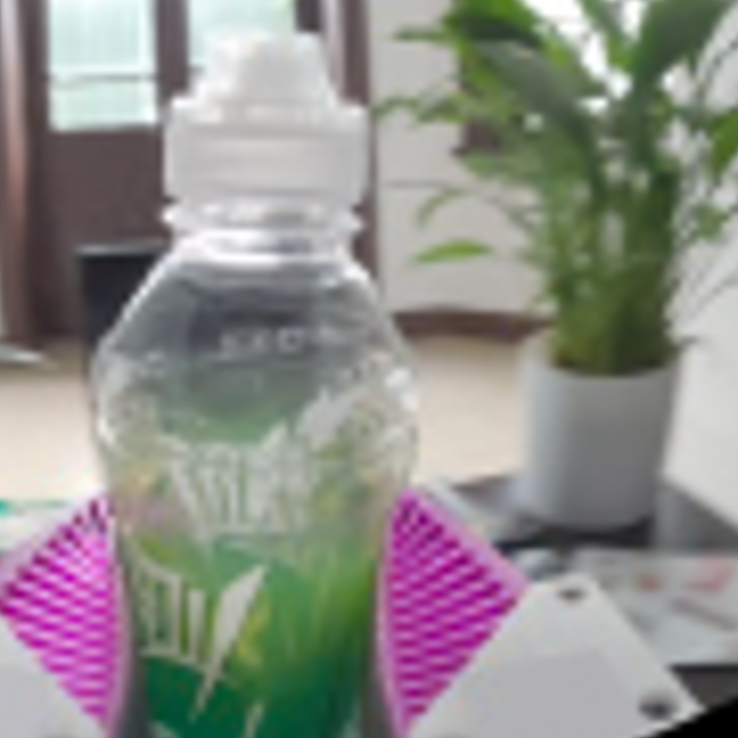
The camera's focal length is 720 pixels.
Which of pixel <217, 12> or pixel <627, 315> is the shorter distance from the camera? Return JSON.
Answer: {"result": "pixel <627, 315>"}
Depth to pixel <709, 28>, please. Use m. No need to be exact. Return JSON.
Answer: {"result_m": 0.5}
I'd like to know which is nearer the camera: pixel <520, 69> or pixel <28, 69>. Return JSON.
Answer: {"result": "pixel <520, 69>"}
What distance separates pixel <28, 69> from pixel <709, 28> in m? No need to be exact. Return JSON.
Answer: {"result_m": 3.4}
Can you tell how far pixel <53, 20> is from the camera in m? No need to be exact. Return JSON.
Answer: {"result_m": 3.0}
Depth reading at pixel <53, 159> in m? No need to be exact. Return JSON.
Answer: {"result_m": 3.2}
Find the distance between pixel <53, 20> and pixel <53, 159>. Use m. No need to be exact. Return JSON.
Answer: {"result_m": 0.7}
